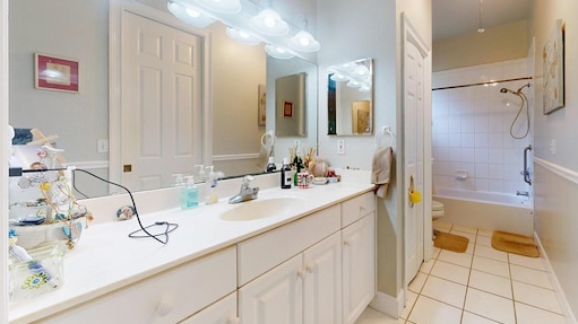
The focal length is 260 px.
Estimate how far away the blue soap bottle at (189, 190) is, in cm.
120.6
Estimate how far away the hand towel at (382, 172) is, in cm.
165.1
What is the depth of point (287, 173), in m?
1.74
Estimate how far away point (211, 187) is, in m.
1.31
